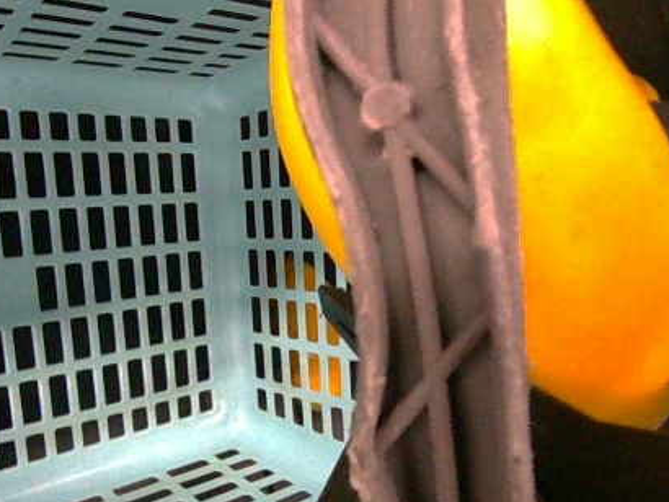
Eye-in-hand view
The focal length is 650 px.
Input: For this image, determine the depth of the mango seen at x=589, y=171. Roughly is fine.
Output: Looks like 10 centimeters.
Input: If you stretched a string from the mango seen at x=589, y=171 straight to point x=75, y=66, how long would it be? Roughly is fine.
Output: My estimate is 26 centimeters.
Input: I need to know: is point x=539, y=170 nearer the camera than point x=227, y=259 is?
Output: yes
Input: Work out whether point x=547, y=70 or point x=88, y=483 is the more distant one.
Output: Probably point x=88, y=483.
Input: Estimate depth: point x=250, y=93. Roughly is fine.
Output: I'd say 33 centimeters.
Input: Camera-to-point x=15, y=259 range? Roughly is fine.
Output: Approximately 30 centimeters.
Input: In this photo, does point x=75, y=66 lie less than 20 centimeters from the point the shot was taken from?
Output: no
